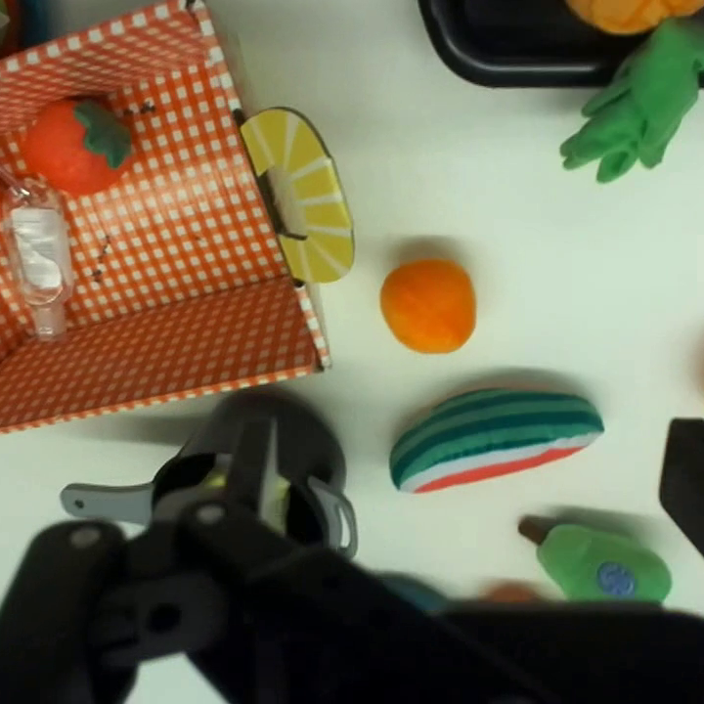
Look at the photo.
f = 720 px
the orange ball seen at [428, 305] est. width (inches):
2.1
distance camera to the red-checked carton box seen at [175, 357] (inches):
15.8
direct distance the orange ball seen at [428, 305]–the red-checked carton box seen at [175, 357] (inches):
5.6
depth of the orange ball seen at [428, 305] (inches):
15.4
